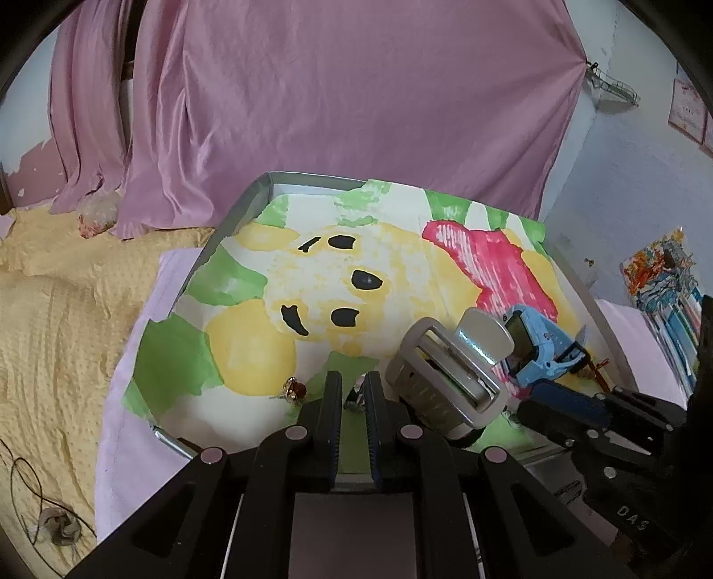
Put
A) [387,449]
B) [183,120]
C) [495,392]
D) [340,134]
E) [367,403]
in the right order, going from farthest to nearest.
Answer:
[340,134] → [183,120] → [495,392] → [367,403] → [387,449]

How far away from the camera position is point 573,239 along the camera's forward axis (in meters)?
0.961

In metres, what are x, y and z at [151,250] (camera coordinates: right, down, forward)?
(-0.457, -0.136, 0.491)

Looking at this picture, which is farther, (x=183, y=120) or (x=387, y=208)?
(x=183, y=120)

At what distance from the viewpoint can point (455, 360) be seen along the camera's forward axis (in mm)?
131

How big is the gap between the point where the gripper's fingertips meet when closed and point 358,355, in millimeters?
26

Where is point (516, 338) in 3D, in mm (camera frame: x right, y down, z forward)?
(108, 19, 157)

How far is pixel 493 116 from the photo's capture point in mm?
671

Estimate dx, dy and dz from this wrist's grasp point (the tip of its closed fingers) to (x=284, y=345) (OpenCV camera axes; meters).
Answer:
(-0.038, -0.015, 0.019)

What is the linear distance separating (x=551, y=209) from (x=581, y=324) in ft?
4.106

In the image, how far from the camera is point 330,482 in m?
0.064

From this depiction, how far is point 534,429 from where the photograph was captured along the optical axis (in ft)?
0.388

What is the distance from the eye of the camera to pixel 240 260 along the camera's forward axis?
177mm

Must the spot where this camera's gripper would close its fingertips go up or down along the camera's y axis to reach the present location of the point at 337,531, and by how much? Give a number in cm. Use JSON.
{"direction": "down", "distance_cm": 6.3}

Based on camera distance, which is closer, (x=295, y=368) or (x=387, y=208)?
(x=295, y=368)

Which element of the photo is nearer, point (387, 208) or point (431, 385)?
point (431, 385)

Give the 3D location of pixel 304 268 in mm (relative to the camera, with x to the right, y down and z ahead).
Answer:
(-35, -30, 194)

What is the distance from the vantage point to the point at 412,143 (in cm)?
74.5

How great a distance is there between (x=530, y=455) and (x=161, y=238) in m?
0.715

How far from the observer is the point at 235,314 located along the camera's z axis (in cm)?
14.9

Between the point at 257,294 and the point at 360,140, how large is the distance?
0.755 metres

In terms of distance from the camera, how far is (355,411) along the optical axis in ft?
0.433

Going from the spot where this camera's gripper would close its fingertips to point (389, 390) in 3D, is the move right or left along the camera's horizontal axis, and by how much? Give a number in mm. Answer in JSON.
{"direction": "right", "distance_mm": 20}

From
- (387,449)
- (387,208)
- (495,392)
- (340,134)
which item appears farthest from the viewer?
(340,134)

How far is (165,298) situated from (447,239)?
248mm

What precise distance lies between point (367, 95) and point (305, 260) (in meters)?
0.733

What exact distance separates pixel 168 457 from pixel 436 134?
3.183 ft
